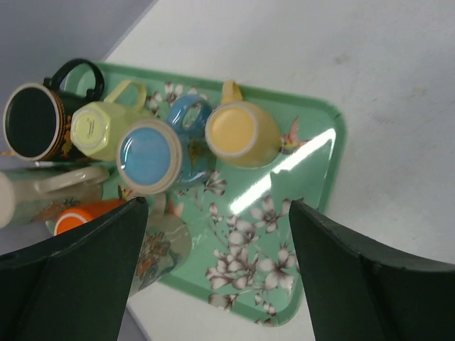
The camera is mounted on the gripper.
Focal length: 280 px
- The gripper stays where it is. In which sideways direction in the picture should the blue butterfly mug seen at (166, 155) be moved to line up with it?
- right
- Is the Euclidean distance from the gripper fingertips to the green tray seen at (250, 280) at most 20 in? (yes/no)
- yes
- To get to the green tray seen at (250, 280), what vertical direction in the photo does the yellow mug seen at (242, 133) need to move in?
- down
